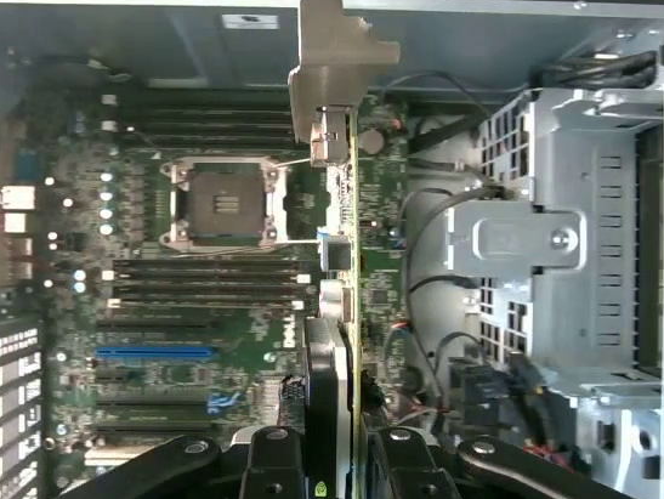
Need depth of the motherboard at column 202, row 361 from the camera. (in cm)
37.3 cm
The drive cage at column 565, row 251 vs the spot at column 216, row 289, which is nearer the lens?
the drive cage at column 565, row 251
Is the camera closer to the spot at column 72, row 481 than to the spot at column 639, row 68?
nope
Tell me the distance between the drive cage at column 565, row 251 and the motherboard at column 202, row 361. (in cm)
27.3 cm
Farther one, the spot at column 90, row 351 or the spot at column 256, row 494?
the spot at column 90, row 351
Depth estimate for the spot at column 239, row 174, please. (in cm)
37.5 cm
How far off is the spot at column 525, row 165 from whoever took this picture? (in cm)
32.3 cm
